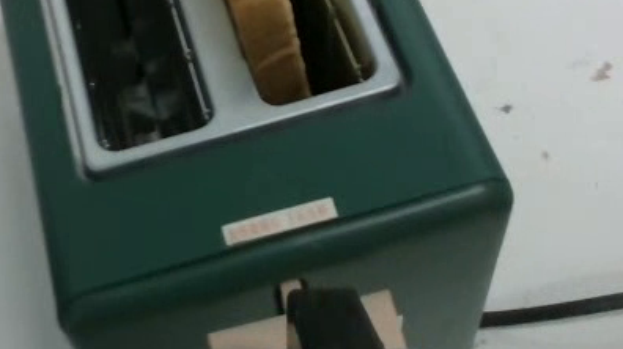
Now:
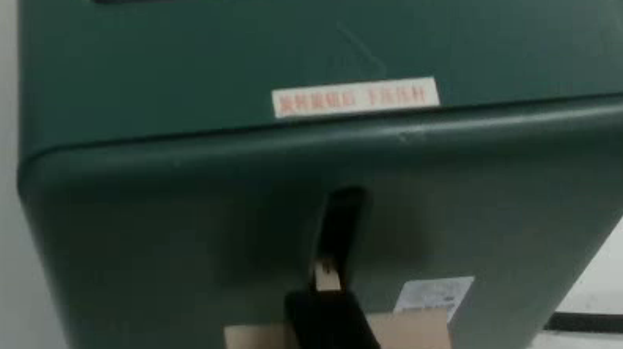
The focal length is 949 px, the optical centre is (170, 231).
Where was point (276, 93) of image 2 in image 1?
[224, 227]
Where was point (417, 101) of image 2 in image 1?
[322, 216]
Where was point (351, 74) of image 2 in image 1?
[275, 203]
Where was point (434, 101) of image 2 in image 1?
[334, 214]
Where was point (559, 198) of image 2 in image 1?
[443, 257]
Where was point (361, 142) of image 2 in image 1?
[288, 251]
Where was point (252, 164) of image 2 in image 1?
[217, 280]
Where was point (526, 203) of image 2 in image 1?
[420, 265]
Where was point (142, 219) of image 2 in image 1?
[149, 328]
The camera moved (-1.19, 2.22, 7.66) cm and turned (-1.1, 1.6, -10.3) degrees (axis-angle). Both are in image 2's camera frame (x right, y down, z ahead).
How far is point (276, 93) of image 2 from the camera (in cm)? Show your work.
Same point in image 1: (224, 227)
Lens distortion: small
Without the rotation = (224, 227) rotated by (1.1, -1.6, 10.3) degrees = (199, 216)
Disparity in y = 216 - 93 = 123 px
Pixels from centre = 216 - 231 = -15 px
Depth = (focal length * move down - pixels from centre * move ahead) / disparity = (949 * 2.22 - (-15) * 7.66) / 123 = (2106.78 - (-114.9)) / 123 = 2221.68 / 123 = 18.1 cm
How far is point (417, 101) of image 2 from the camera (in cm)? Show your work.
Same point in image 1: (322, 216)
Lens distortion: small
Without the rotation = (322, 216) rotated by (1.1, -1.6, 10.3) degrees = (297, 223)
Disparity in y = 223 - 101 = 122 px
Pixels from centre = 223 - 231 = -8 px
Depth = (focal length * move down - pixels from centre * move ahead) / disparity = (949 * 2.22 - (-8) * 7.66) / 122 = (2106.78 - (-61.28)) / 122 = 2168.06 / 122 = 17.8 cm
